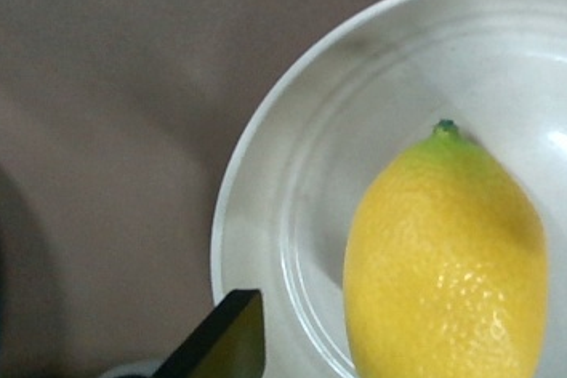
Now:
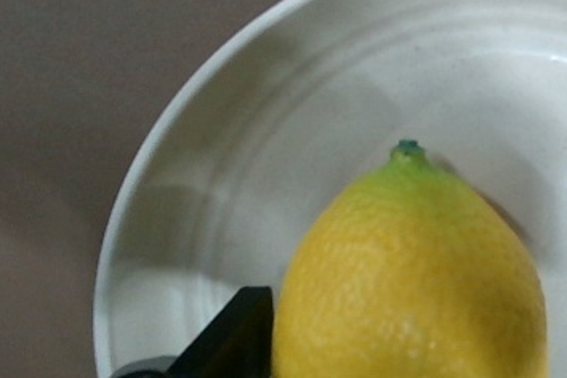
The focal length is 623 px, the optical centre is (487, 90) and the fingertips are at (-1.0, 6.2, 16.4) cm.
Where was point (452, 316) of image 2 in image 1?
[479, 245]
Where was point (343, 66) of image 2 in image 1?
[395, 62]
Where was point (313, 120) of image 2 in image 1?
[371, 103]
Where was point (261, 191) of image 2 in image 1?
[329, 157]
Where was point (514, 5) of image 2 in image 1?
[529, 17]
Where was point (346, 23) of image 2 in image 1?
[399, 30]
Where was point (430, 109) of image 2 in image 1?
[461, 95]
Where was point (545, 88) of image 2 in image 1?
[551, 82]
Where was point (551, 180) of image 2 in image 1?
[555, 153]
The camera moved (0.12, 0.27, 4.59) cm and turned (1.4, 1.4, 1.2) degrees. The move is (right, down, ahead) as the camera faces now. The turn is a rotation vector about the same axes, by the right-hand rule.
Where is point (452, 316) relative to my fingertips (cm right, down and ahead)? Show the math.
In image 1: (479, 245)
Lens distortion: small
Corrected for the turn = (479, 245) rotated by (-1.4, -1.4, -1.2) degrees = (467, 262)
Parallax in y = 262 - 316 = -54 px
Pixels from centre = 262 - 90 = 172 px
Depth = (focal length * move down - pixels from centre * move ahead) / parallax = (623 * 0.27 - 172 * 4.59) / (-54) = (168.21 - 789.48) / (-54) = -621.27 / (-54) = 11.5 cm
Right of the camera = (x - centre x) * depth / focal length = (452 - 487) * 11.5 / 623 = -0.6 cm
Down from the camera = (y - centre y) * depth / focal length = (316 - 90) * 11.5 / 623 = 4.2 cm
From the fingertips = (right, down, depth) - fingertips = (-0.6, 4.2, 11.5) - (-1.0, 6.2, 16.4) = (0.4, -2.0, -4.9) cm
Between the fingers? no
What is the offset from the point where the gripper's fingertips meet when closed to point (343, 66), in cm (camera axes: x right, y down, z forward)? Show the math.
In image 1: (395, 62)
Lens distortion: small
Corrected for the turn = (395, 62) rotated by (-1.4, -1.4, -1.2) degrees = (379, 79)
Parallax in x = 379 - 343 = 36 px
Pixels from centre = 379 - 487 = -108 px
Depth = (focal length * move right - pixels from centre * move ahead) / parallax = (623 * 0.12 - (-108) * 4.59) / 36 = (74.76 - (-495.72)) / 36 = 570.48 / 36 = 15.8 cm
Right of the camera = (x - centre x) * depth / focal length = (343 - 487) * 15.8 / 623 = -3.7 cm
Down from the camera = (y - centre y) * depth / focal length = (66 - 90) * 15.8 / 623 = -0.6 cm
From the fingertips = (right, down, depth) - fingertips = (-3.7, -0.6, 15.8) - (-1.0, 6.2, 16.4) = (-2.7, -6.8, -0.6) cm
Between the fingers? no
